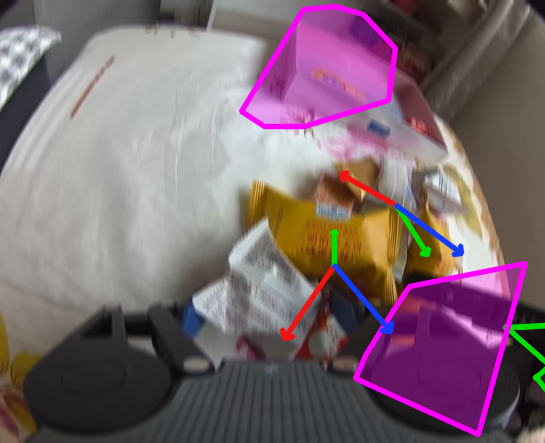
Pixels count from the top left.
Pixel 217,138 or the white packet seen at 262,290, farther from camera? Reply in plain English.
I think pixel 217,138.
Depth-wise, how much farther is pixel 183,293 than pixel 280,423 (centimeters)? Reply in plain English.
Around 11.6 centimeters deeper.
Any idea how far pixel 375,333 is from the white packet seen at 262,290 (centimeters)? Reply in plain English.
Roughly 6.7 centimeters in a straight line.
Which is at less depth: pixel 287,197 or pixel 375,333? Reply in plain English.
Pixel 375,333, I think.
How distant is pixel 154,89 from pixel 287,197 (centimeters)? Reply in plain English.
~18.4 centimeters
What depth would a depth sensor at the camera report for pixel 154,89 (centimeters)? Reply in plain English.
Depth: 21.3 centimeters.
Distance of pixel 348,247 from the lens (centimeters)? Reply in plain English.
Maybe 15.7 centimeters.
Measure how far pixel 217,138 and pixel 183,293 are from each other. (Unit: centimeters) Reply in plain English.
It comes to 13.8 centimeters.
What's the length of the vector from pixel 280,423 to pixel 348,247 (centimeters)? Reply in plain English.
The distance is about 12.9 centimeters.
